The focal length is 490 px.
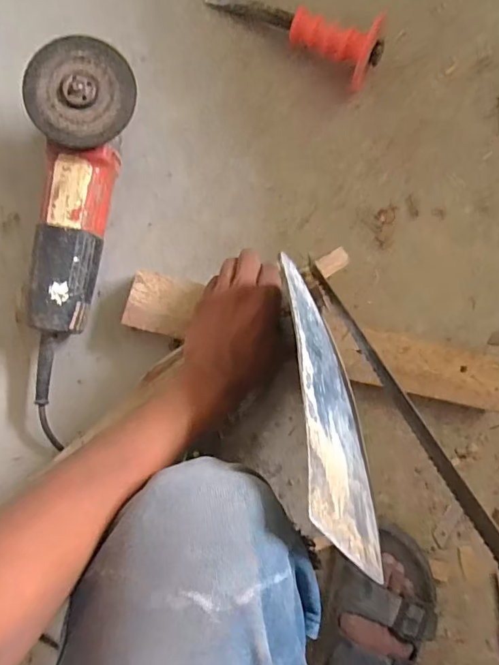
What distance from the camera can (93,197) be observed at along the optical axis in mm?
475

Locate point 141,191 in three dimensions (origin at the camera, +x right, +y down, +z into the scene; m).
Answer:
(-0.117, -0.153, 0.534)

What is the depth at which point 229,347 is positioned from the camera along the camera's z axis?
416 mm

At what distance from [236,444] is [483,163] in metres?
0.42

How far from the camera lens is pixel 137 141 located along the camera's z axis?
529 mm

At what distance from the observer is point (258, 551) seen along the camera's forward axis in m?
0.27

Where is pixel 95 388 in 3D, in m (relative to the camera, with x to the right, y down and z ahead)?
(-0.165, 0.059, 0.524)

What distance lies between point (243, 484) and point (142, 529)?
0.204 ft

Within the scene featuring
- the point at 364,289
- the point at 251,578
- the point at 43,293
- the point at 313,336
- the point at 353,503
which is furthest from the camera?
the point at 364,289

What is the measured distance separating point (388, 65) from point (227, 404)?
0.43 m

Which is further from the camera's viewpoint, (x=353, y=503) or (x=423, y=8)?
(x=423, y=8)

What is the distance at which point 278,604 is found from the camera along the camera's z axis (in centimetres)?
26.7

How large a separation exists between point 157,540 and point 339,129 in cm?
47.0

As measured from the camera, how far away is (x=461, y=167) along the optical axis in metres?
0.56

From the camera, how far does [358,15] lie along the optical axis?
0.55 meters

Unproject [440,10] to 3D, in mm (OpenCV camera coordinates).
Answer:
(217, -366, 561)

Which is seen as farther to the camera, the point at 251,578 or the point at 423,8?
the point at 423,8

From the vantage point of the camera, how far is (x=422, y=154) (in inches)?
22.00

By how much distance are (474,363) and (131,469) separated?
37.2 cm

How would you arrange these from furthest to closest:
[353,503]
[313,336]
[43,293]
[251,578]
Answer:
1. [43,293]
2. [313,336]
3. [353,503]
4. [251,578]

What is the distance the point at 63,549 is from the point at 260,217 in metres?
0.39

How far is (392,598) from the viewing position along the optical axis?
0.49 meters

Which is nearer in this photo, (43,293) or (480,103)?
(43,293)
